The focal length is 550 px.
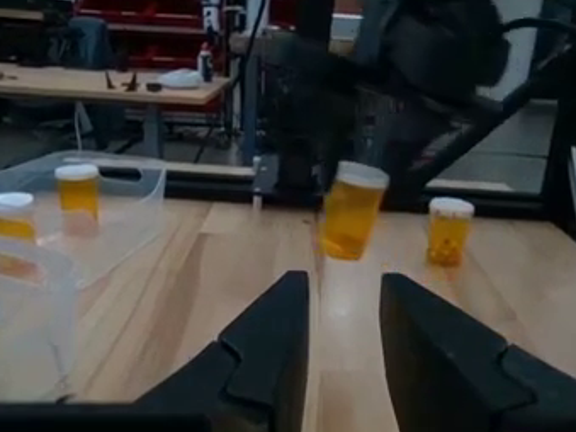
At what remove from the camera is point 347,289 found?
539mm

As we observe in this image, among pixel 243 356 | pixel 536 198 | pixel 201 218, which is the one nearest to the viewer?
pixel 243 356

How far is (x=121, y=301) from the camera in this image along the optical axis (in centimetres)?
49.2

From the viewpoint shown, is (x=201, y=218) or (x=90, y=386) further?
(x=201, y=218)

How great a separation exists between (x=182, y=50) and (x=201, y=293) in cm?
381.3

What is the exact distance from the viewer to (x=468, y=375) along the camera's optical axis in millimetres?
66

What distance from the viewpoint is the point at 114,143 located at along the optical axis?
11.875 feet

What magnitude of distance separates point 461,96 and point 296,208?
432 millimetres

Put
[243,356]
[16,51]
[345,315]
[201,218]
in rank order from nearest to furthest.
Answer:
[243,356] → [345,315] → [201,218] → [16,51]

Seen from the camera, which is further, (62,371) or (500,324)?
(500,324)

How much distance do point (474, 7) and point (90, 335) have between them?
36.5cm

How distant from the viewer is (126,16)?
12.918 feet

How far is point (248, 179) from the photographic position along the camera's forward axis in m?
0.803

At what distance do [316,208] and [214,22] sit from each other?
2191 mm

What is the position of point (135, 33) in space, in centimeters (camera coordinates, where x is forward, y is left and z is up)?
(399.1, 110.6, 132.6)

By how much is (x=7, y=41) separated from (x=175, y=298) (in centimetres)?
293.8

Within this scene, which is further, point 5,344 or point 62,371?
point 62,371

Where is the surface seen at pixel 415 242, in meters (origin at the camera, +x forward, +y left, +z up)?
(0.672, -0.157, -0.032)

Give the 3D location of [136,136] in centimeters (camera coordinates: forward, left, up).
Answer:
(371.8, 101.3, 53.3)

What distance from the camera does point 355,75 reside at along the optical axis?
1.229 feet

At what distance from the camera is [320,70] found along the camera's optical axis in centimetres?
35.6

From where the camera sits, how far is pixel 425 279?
1.872ft

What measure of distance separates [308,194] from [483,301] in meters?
0.306
